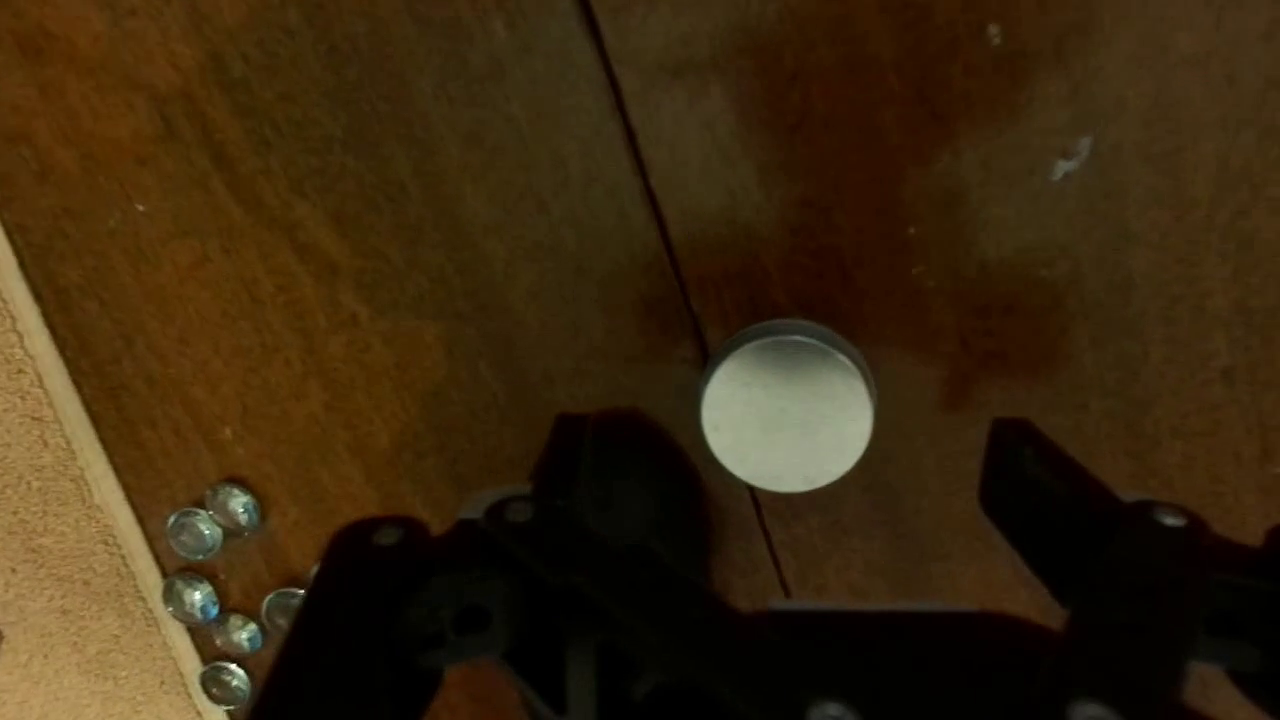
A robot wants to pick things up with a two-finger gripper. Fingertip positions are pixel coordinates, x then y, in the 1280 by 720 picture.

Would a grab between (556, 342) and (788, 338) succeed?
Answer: No

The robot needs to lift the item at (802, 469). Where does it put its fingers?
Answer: [[662, 395], [917, 409]]

